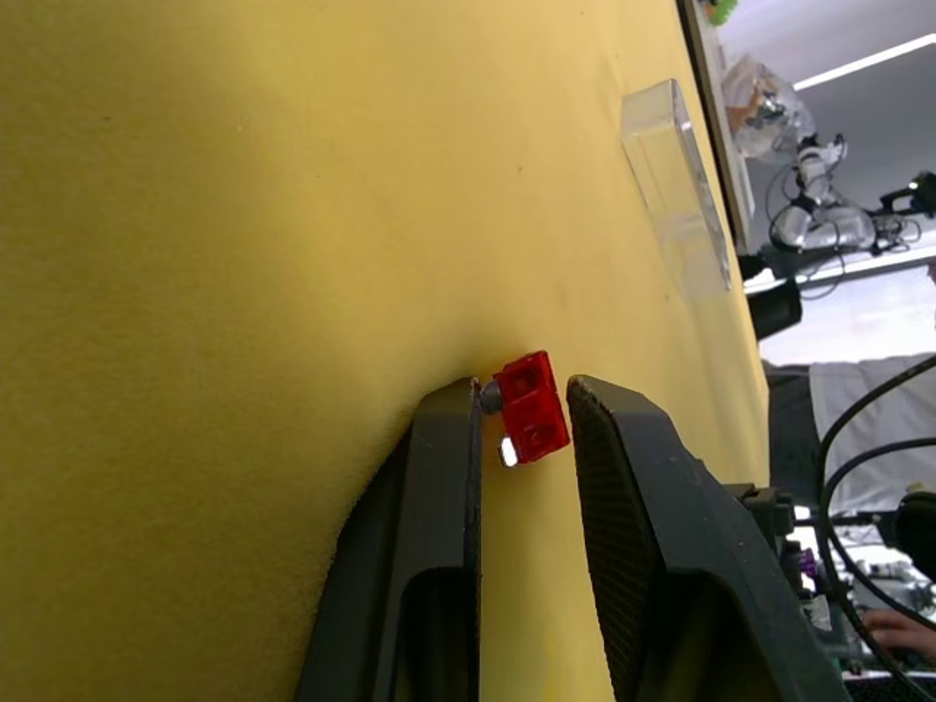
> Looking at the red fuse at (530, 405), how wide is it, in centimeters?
around 1.0 cm
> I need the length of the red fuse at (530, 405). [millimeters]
around 17 mm
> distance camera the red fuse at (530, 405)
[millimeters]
around 98 mm
